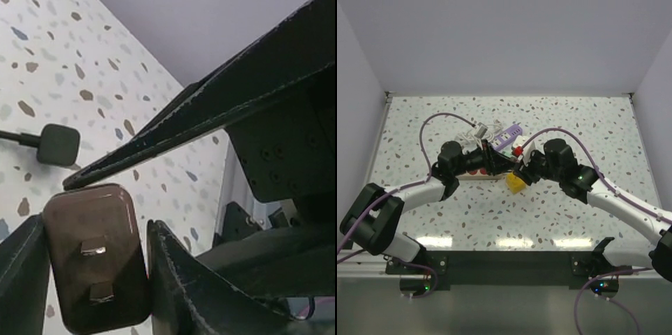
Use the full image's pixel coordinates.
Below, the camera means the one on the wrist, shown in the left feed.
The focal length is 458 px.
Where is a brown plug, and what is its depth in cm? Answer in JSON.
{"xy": [95, 259], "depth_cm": 13.0}
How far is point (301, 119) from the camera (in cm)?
16.3
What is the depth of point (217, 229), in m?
0.570
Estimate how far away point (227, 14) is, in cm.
67.0
